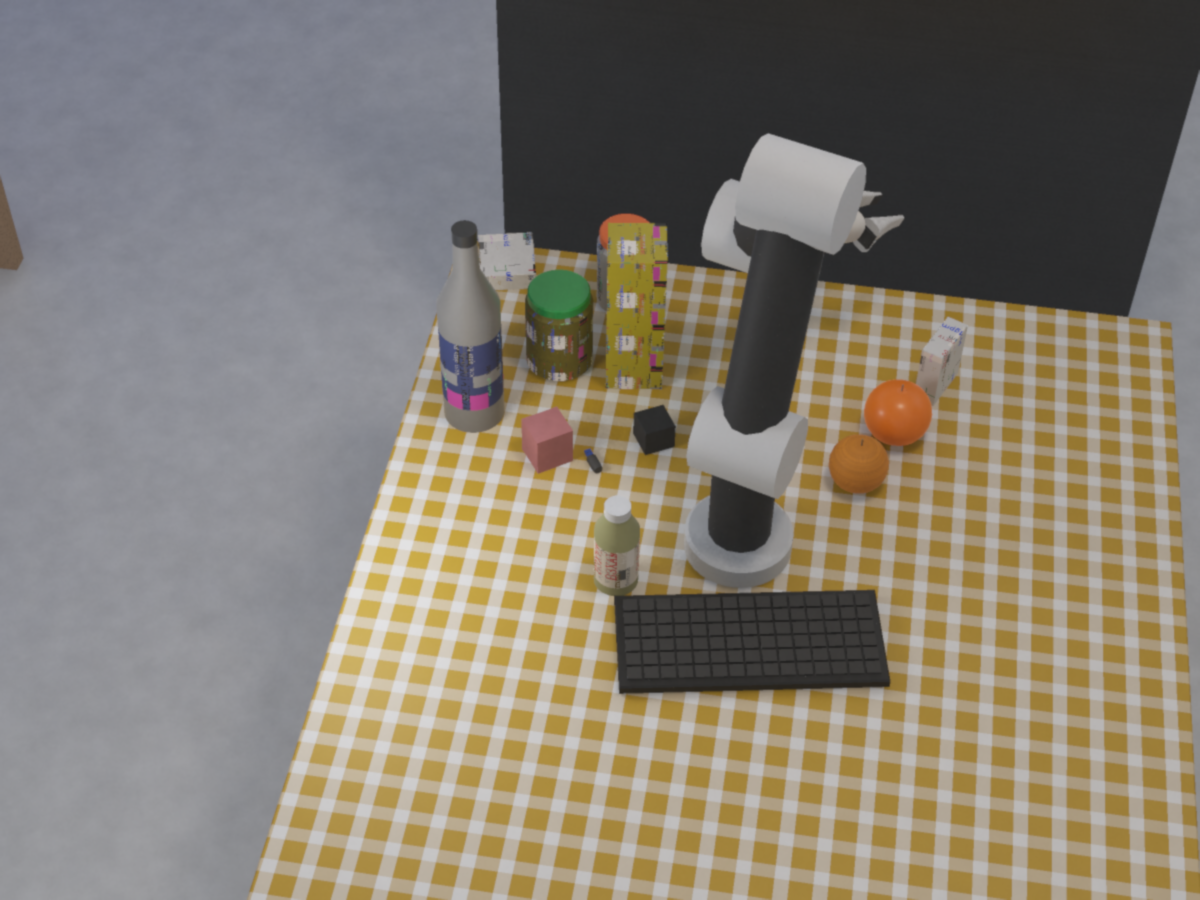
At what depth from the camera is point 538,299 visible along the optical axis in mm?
2384

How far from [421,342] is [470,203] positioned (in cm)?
38.9

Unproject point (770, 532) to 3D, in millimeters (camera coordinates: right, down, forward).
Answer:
(198, 96, 2242)

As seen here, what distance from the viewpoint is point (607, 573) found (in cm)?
220.0

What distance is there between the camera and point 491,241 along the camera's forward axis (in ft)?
8.539

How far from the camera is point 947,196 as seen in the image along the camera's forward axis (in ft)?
9.393

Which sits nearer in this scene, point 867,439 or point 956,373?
point 867,439

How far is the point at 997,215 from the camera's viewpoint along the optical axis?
287.4cm

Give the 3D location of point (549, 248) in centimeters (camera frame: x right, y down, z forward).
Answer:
(-8.0, -32.1, 306.9)

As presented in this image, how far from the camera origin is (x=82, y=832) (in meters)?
2.758

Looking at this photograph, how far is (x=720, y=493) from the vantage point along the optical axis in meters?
2.170

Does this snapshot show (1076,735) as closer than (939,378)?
Yes

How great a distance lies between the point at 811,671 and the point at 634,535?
0.813ft

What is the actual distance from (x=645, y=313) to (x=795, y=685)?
0.508 m

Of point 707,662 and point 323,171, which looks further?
point 323,171

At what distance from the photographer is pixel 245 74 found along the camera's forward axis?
3970 millimetres

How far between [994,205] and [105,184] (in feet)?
5.827
